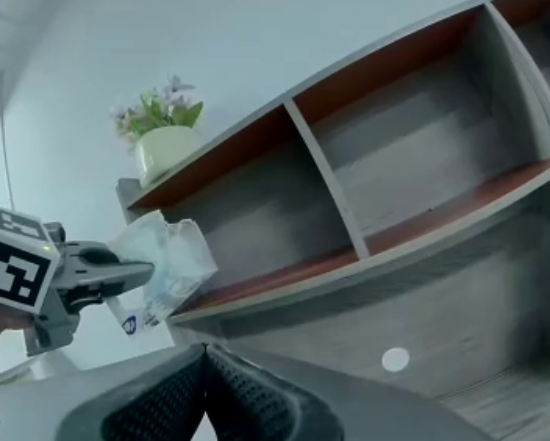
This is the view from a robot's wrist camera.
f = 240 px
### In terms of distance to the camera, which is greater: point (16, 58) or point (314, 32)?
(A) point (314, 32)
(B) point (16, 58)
(B)

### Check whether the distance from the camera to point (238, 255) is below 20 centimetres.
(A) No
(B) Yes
(A)

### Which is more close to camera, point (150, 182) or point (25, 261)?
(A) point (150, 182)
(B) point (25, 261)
(B)

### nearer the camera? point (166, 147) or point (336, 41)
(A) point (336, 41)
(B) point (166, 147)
(B)

